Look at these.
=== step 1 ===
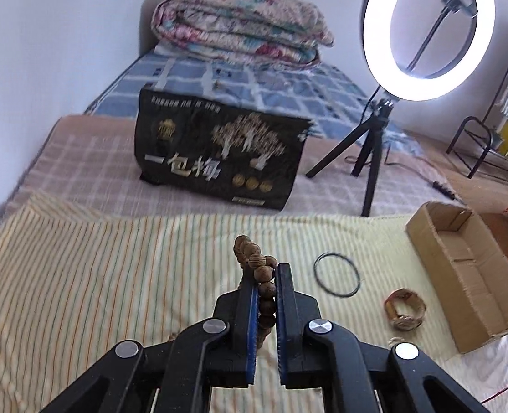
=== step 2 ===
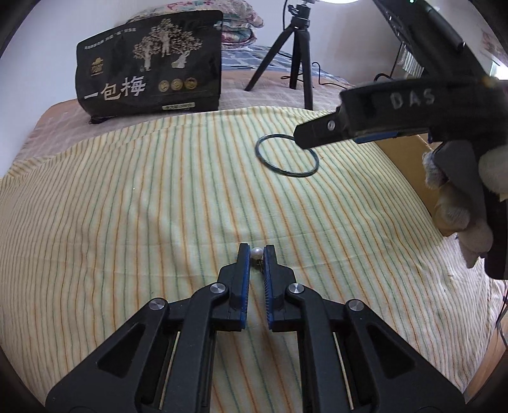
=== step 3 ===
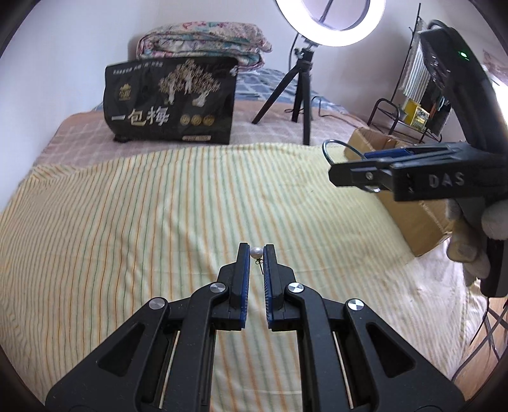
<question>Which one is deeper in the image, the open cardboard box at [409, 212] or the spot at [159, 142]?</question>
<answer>the spot at [159, 142]</answer>
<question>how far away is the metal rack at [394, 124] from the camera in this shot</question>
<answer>approximately 1.414 meters</answer>
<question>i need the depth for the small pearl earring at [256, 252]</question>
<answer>approximately 0.118 meters</answer>
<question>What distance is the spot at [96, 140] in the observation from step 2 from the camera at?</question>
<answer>approximately 0.175 meters</answer>
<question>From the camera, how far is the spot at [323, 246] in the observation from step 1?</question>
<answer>approximately 0.386 meters</answer>
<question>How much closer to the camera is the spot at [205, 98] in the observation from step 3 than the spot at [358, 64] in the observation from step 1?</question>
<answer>1.260 meters</answer>
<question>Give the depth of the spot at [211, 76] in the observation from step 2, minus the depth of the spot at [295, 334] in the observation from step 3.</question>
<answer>0.079 meters</answer>
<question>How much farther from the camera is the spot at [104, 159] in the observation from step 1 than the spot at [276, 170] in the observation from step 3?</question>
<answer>0.143 meters</answer>
